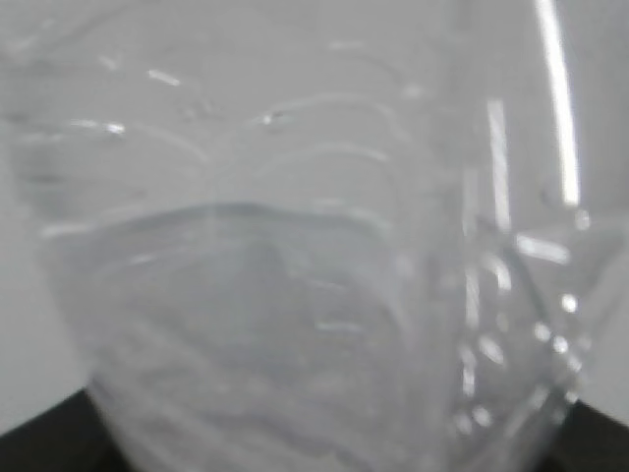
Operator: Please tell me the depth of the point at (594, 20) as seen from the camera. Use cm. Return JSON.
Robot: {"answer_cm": 31.1}
